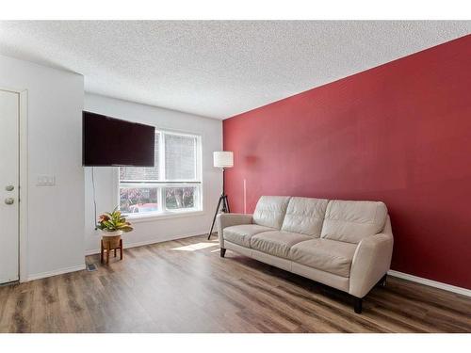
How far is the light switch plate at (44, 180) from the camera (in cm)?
274.4
